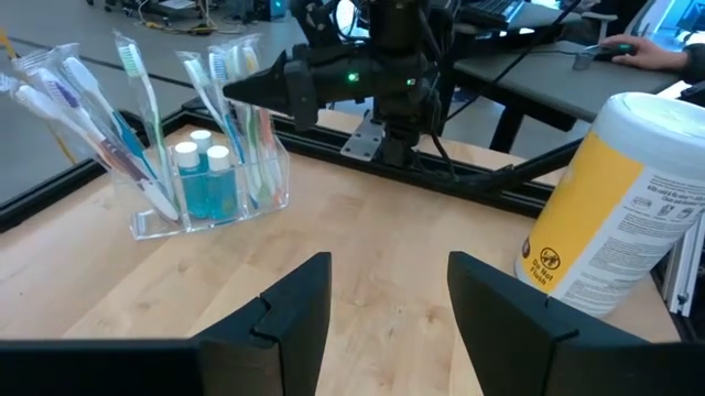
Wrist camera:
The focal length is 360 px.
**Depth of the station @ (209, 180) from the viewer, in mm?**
about 392 mm

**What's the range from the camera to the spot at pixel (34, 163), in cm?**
about 185.1 cm

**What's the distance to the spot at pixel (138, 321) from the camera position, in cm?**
about 32.3 cm

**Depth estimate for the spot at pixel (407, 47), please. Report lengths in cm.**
about 34.5 cm

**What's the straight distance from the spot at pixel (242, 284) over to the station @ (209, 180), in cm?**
about 11.9 cm

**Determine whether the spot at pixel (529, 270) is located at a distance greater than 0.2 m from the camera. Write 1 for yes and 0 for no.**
1

